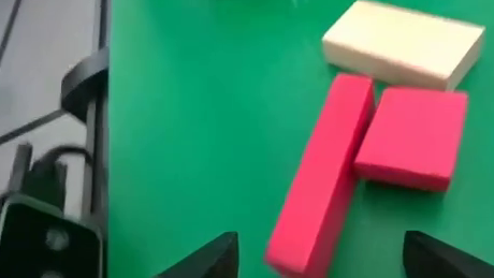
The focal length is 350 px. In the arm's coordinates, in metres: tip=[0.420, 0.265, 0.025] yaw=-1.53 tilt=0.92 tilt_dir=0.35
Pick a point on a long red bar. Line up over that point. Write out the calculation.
Long red bar: pixel (319, 178)
Going straight down, the gripper lands at: (319, 245)
Error right in the image ≈ 0.002 m
Error up in the image ≈ 0.021 m
Image right, in the arm's axes = (cos(yaw), sin(yaw)) = (cos(-1.53), sin(-1.53)) = (0.041, -0.999)
Image up, in the arm's axes = (-sin(yaw), cos(yaw)) = (0.999, 0.041)
Move = error right × image right + error up × image up = 0.002 × (0.041, -0.999) + 0.021 × (0.999, 0.041) = (0.021, -0.001) m
Target = tip + move = (0.420, 0.265) + (0.021, -0.001) = (0.441, 0.264) m
Length of the move = √(0.021² + (-0.001)²) = 0.021 m
Already lined up (within 0.02 m)? 0.021 ≥ 0.02, so no
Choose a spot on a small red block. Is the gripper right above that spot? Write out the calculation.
Small red block: pixel (412, 135)
Going straight down, the gripper lands at: (319, 245)
Error right in the image ≈ 0.033 m
Error up in the image ≈ 0.035 m
Image right, in the arm's axes = (cos(yaw), sin(yaw)) = (cos(-1.53), sin(-1.53)) = (0.041, -0.999)
Image up, in the arm's axes = (-sin(yaw), cos(yaw)) = (0.999, 0.041)
Move = error right × image right + error up × image up = 0.033 × (0.041, -0.999) + 0.035 × (0.999, 0.041) = (0.036, -0.032) m
Target = tip + move = (0.420, 0.265) + (0.036, -0.032) = (0.456, 0.233) m
Length of the move = √(0.036² + (-0.032)²) = 0.048 m
Lined up (within 0.02 m)? 0.048 ≥ 0.02, so no
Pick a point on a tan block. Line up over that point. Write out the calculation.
Tan block: pixel (403, 43)
Going straight down, the gripper lands at: (319, 245)
Error right in the image ≈ 0.038 m
Error up in the image ≈ 0.087 m
Image right, in the arm's axes = (cos(yaw), sin(yaw)) = (cos(-1.53), sin(-1.53)) = (0.041, -0.999)
Image up, in the arm's axes = (-sin(yaw), cos(yaw)) = (0.999, 0.041)
Move = error right × image right + error up × image up = 0.038 × (0.041, -0.999) + 0.087 × (0.999, 0.041) = (0.088, -0.034) m
Target = tip + move = (0.420, 0.265) + (0.088, -0.034) = (0.508, 0.231) m
Length of the move = √(0.088² + (-0.034)²) = 0.094 m
Already lined up (within 0.02 m)? 0.094 ≥ 0.02, so no
